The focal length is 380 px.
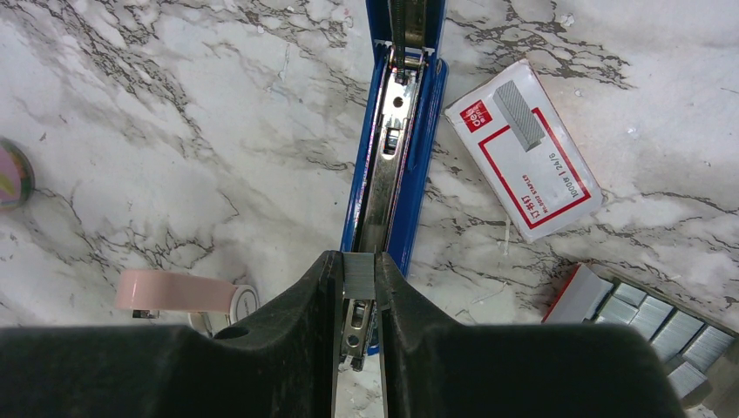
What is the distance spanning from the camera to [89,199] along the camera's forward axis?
0.222 meters

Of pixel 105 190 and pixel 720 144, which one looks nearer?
pixel 720 144

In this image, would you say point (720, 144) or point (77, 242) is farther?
point (77, 242)

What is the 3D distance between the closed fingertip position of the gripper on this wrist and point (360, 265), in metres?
0.005

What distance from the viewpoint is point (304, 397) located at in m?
0.070

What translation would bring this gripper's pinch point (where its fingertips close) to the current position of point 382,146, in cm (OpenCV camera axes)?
(0.9, -4.5, 0.4)

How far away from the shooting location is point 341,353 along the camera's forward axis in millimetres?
170

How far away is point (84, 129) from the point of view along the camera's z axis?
21.1 cm

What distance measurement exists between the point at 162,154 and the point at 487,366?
0.714 ft

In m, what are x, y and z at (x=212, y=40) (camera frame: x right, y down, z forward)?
(-0.079, -0.084, 0.185)

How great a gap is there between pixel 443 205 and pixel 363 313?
6.2 cm

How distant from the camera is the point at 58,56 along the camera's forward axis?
0.204m

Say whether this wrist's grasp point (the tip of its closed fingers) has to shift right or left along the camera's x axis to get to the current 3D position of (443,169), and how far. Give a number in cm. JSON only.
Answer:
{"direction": "right", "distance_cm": 3.9}

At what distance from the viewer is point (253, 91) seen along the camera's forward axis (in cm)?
18.7

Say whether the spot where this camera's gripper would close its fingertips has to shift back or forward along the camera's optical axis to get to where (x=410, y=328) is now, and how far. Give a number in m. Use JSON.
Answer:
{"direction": "back", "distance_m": 0.075}

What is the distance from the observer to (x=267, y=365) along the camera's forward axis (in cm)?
4.8

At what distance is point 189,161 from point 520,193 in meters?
0.168

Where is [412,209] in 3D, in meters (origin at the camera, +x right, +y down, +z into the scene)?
(0.019, -0.001, 0.177)

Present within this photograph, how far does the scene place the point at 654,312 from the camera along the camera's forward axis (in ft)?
0.547

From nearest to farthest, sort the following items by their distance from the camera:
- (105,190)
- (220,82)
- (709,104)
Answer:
1. (709,104)
2. (220,82)
3. (105,190)

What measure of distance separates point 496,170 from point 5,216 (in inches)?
11.66

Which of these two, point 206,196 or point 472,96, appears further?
point 206,196

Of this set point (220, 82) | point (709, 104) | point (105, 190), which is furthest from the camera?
point (105, 190)

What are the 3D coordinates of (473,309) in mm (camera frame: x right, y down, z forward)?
(51, 50, 191)

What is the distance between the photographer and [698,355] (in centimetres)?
16.7

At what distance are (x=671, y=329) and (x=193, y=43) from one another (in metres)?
0.262

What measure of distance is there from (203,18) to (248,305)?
14.8 centimetres
